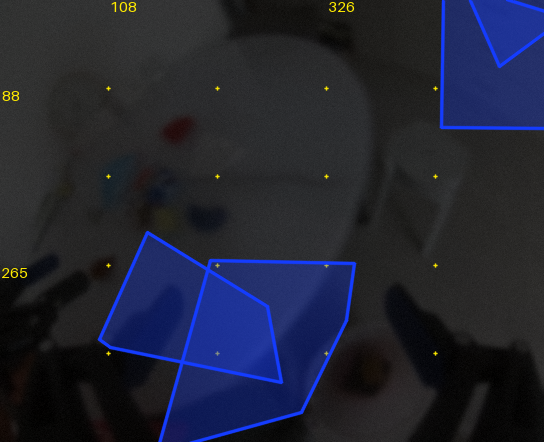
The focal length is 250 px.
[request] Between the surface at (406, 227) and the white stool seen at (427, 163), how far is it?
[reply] 0.431 m
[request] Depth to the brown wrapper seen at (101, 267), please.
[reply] 0.372 m
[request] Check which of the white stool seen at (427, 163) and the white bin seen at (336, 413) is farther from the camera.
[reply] the white stool
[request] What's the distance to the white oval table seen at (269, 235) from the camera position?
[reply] 0.313 m
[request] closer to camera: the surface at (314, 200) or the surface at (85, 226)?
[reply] the surface at (314, 200)
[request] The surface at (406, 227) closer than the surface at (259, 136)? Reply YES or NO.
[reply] NO
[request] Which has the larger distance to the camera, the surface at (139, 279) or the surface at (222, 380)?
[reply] the surface at (139, 279)
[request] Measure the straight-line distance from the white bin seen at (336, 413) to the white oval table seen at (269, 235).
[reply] 0.442 m
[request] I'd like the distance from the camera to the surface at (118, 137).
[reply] 0.646 m
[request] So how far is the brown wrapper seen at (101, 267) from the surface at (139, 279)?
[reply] 0.104 m
